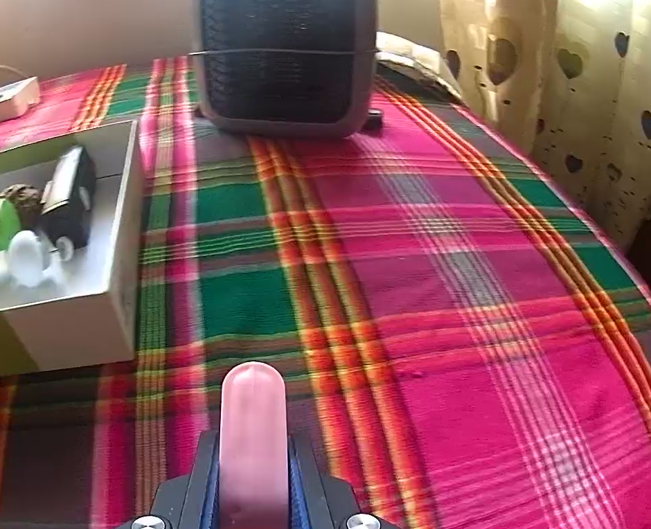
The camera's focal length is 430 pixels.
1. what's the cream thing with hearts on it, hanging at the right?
a curtain
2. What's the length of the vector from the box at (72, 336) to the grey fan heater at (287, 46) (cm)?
20.5
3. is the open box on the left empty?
no, it has small items in it
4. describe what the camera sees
A gripper with a pink finger points over a bright plaid cloth, with an open box of small items on the left, a dark upright appliance at the back and a curtain on the right.
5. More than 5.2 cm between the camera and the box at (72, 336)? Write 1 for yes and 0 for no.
1
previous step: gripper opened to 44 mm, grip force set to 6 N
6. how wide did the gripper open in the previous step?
The gripper opened to 44 mm.
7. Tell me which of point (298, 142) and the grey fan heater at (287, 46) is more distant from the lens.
point (298, 142)
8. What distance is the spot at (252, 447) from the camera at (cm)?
10.0
